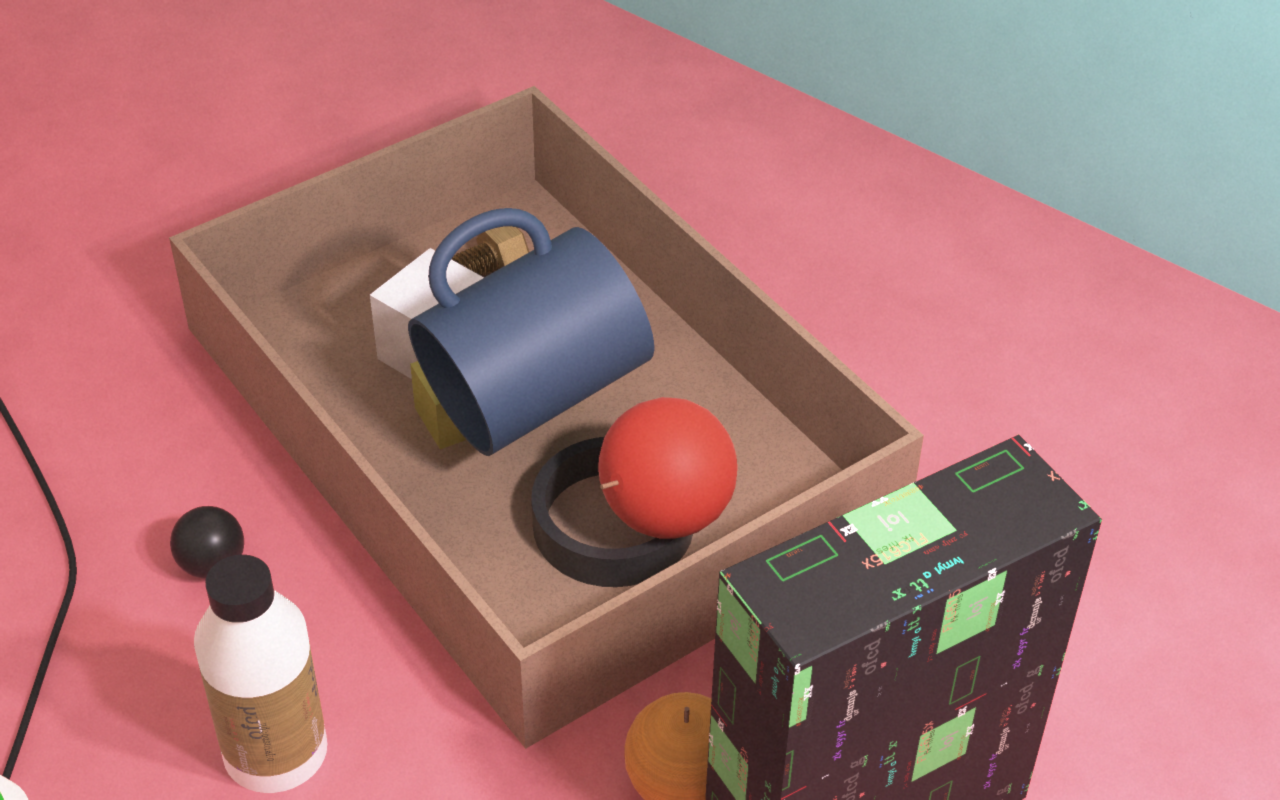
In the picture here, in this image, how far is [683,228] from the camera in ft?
3.844

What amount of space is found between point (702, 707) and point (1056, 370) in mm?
370

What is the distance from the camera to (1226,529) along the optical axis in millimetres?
1109

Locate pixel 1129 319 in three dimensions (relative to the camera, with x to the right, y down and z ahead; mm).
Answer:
(308, -51, 1229)

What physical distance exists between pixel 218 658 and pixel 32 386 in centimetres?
34.1

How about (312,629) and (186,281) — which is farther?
(186,281)

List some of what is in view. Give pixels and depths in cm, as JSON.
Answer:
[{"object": "box", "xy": [903, 641], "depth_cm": 80.6}, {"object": "bottle", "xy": [259, 678], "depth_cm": 91.5}]

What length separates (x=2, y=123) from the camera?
4.450 feet

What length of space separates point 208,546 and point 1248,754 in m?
0.556

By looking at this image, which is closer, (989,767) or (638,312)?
(989,767)

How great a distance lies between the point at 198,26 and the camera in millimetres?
1438

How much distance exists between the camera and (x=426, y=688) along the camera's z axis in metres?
1.028

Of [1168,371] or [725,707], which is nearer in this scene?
[725,707]

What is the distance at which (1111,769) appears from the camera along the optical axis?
99.7 centimetres

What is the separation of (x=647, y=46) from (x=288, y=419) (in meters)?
0.462

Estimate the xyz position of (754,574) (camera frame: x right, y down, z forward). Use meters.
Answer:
(0.047, 0.072, 0.806)

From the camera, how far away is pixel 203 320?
3.860ft

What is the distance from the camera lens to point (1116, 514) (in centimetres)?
111.6
